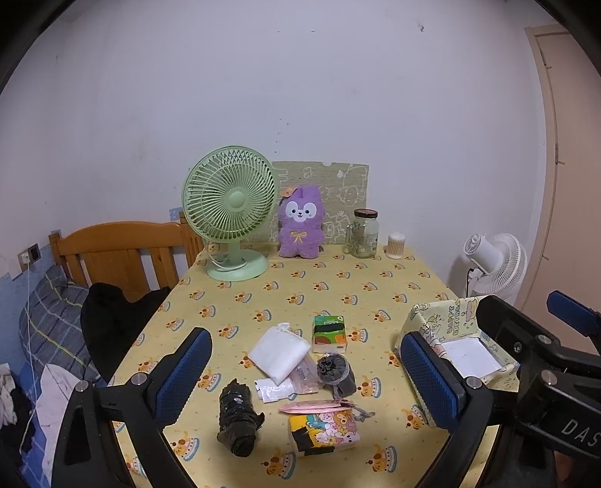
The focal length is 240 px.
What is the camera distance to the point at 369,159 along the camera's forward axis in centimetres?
71.5

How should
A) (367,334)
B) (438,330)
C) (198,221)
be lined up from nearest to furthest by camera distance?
(438,330)
(367,334)
(198,221)

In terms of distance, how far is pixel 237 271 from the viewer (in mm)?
585

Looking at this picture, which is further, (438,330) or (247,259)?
(247,259)

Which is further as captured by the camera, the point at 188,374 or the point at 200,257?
the point at 200,257

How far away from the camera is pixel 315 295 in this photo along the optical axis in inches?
20.15

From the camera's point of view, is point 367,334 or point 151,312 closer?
point 367,334

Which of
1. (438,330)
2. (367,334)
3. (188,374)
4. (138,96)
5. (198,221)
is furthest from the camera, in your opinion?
(138,96)

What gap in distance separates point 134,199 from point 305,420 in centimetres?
87.8

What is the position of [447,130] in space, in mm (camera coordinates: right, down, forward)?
(537, -434, 673)

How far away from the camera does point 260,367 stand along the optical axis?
29.1 cm

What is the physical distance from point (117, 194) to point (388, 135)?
1005 millimetres

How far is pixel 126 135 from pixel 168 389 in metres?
0.936

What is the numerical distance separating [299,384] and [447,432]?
21.6cm

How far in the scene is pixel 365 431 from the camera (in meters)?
0.209

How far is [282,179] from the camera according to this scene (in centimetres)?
73.1

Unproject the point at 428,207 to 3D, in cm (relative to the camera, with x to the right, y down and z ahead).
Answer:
(47.1, -14.4, 77.5)

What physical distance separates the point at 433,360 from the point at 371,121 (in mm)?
765

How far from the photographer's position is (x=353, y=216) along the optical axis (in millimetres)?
782

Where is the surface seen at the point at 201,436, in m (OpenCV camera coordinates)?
(-0.124, 0.230, 0.195)

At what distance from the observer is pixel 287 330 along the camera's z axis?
0.333 metres

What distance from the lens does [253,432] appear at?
18.1cm

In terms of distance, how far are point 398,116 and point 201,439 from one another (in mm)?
935
